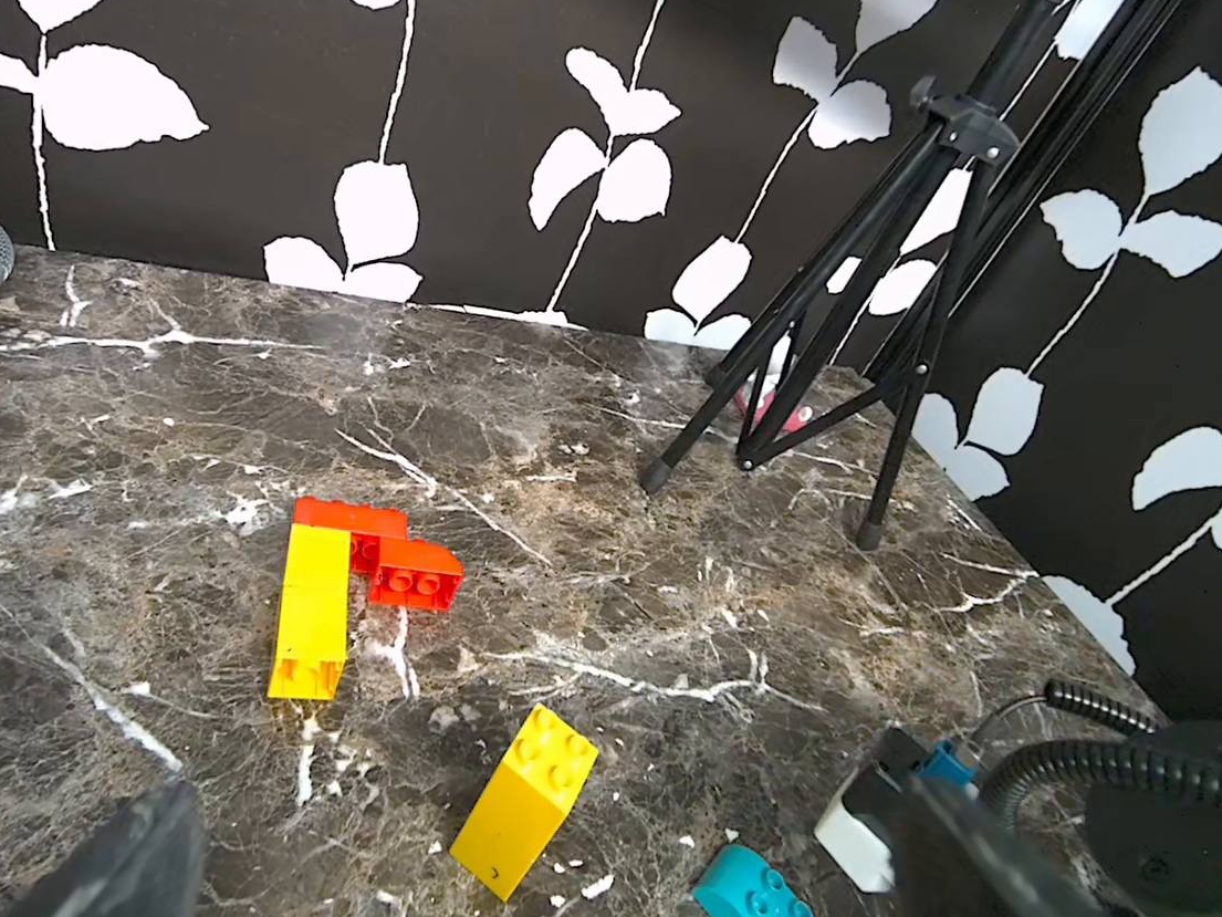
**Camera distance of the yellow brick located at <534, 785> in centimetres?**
Estimated at 29.1 centimetres.

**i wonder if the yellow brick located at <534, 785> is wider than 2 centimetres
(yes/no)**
Yes.

